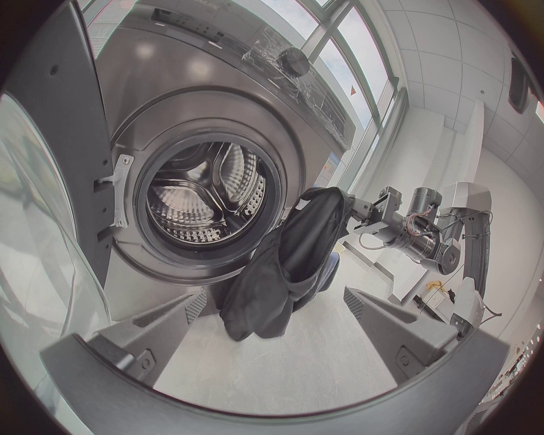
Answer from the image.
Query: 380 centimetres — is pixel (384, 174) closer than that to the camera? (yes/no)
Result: yes
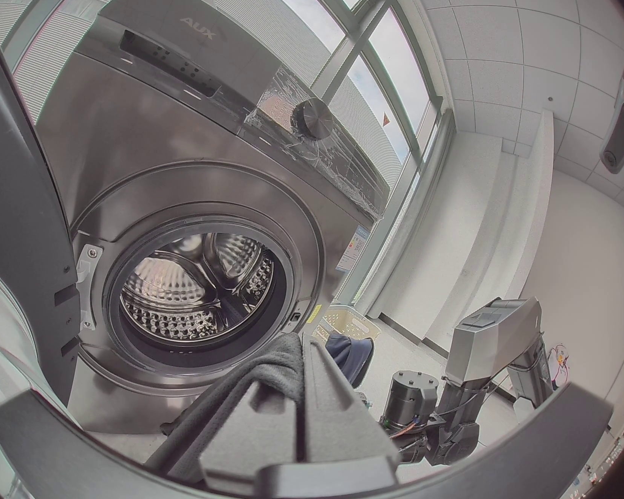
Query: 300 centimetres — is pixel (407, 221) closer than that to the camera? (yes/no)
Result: yes
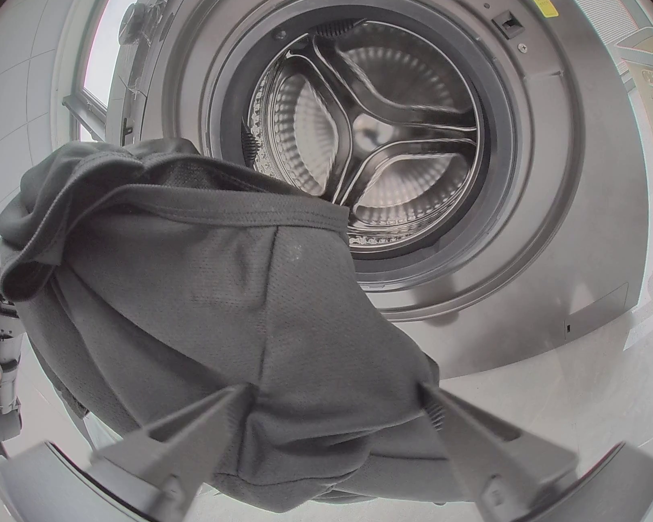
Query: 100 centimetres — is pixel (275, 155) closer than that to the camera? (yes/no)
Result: yes
